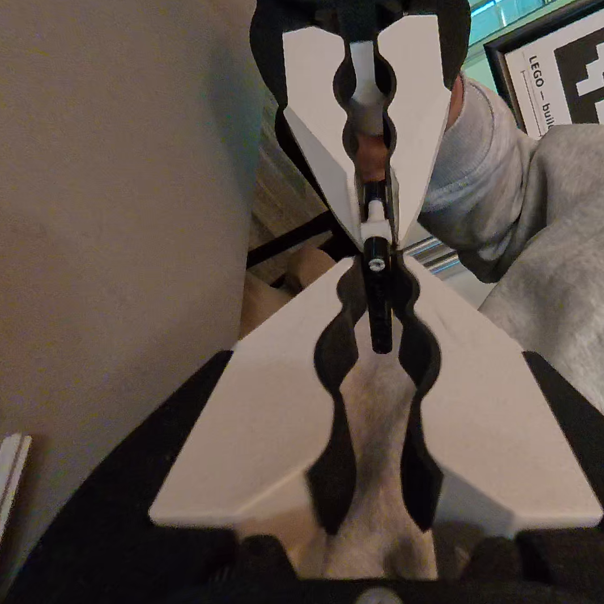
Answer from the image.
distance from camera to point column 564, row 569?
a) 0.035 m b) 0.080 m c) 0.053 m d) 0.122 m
c
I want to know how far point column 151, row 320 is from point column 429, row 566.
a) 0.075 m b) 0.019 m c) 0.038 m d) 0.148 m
d
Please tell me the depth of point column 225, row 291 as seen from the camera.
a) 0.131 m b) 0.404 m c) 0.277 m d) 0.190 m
d
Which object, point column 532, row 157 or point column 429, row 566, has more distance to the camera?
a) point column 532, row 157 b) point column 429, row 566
a
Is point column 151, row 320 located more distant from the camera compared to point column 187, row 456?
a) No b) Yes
b
